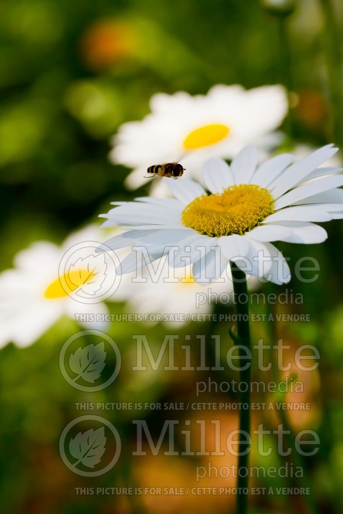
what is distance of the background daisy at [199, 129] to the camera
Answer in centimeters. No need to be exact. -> 30 centimeters.
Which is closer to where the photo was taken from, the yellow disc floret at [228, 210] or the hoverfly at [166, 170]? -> The yellow disc floret.
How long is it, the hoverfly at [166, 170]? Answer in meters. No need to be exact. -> 0.01 meters.
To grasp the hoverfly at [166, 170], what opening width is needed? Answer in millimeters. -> 4 millimeters.
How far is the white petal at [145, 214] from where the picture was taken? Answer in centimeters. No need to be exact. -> 20 centimeters.
